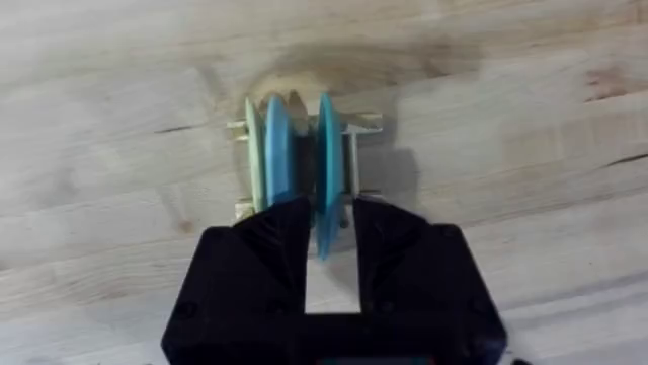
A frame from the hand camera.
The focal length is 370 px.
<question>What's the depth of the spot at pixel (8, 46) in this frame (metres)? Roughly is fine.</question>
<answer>Along the camera's viewing axis, the spot at pixel (8, 46) is 0.30 m out.</answer>
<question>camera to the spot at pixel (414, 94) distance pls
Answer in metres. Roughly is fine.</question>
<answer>The camera depth at the spot at pixel (414, 94) is 0.32 m.</answer>
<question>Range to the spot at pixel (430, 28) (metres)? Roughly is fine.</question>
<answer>The spot at pixel (430, 28) appears at a camera distance of 0.31 m.</answer>
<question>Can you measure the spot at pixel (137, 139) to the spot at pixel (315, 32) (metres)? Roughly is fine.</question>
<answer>Measured in 3D, the distance from the spot at pixel (137, 139) to the spot at pixel (315, 32) is 0.17 m.</answer>
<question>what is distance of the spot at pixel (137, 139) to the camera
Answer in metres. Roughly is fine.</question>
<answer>The z-distance from the camera to the spot at pixel (137, 139) is 0.31 m.</answer>
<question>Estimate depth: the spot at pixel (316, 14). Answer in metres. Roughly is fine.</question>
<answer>The distance between the lens and the spot at pixel (316, 14) is 0.30 m.</answer>
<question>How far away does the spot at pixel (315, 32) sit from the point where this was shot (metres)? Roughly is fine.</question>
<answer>From the look of it, the spot at pixel (315, 32) is 0.30 m from the camera.</answer>
